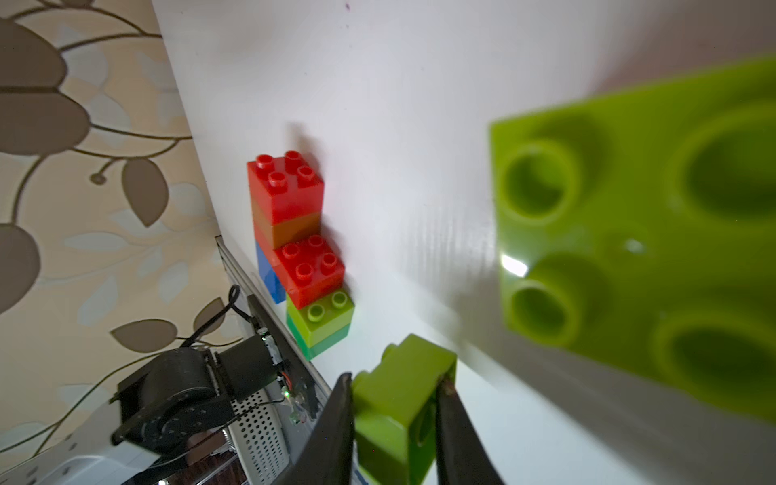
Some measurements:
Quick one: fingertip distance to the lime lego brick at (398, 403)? Approximately 0.5 inches
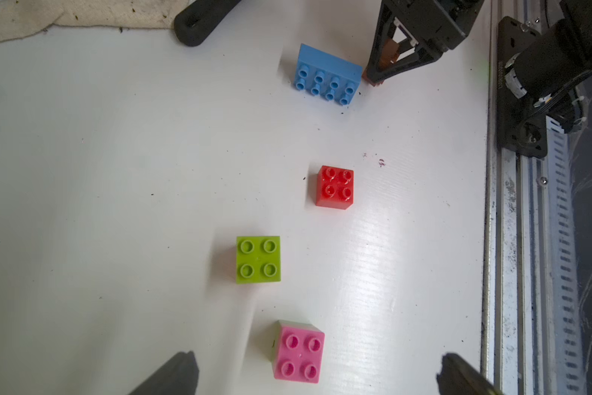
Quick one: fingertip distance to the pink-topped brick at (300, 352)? Approximately 3.5 inches
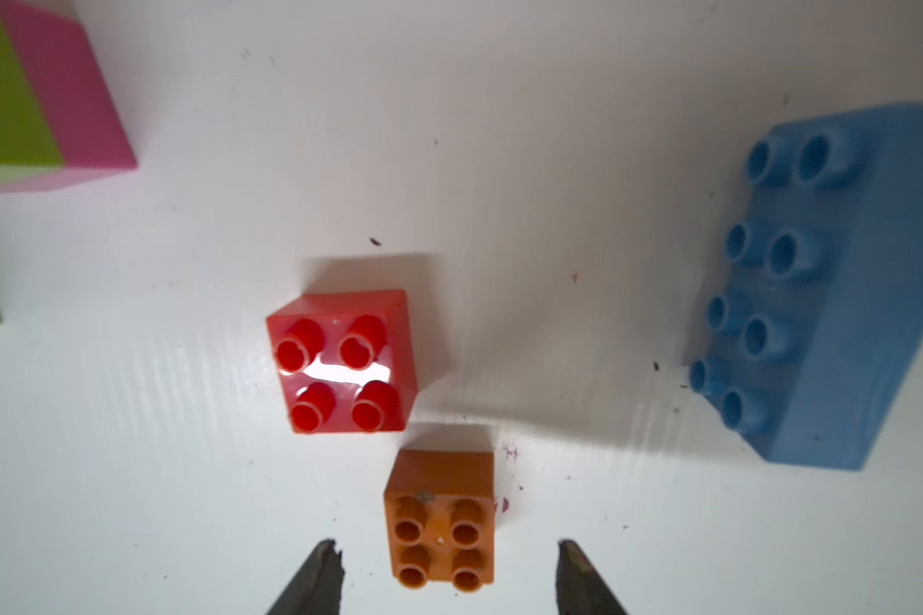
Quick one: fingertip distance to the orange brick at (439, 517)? Approximately 0.6 inches
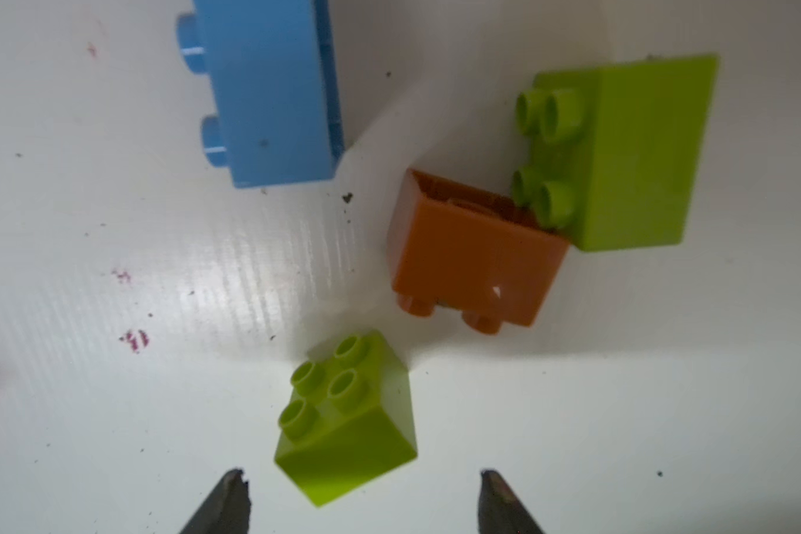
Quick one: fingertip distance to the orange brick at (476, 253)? Approximately 2.4 inches
